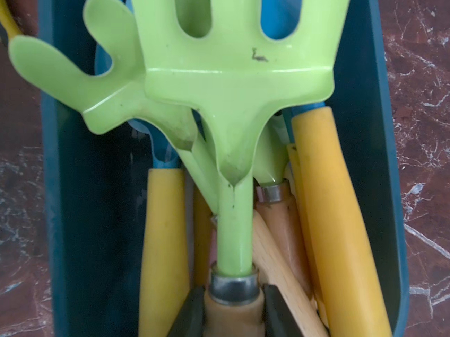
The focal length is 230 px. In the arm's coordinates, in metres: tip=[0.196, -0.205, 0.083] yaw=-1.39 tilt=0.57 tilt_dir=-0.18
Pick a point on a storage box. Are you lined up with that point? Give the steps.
Storage box: pixel (74, 207)
Going straight down, the gripper lands at: (233, 294)
Gap right in the image ≈ -0.066 m
Gap up in the image ≈ 0.033 m
Image right, in the arm's axes = (cos(yaw), sin(yaw)) = (cos(-1.39), sin(-1.39)) = (0.180, -0.984)
Image up, in the arm's axes = (-sin(yaw), cos(yaw)) = (0.984, 0.180)
Move = gap right × image right + gap up × image up = -0.066 × (0.180, -0.984) + 0.033 × (0.984, 0.180) = (0.021, 0.071) m
New position = tip + move = (0.196, -0.205) + (0.021, 0.071) = (0.217, -0.134) m
Length of the move = √(0.021² + 0.071²) = 0.074 m
Lined up (within 0.02 m)? 0.074 ≥ 0.02, so no
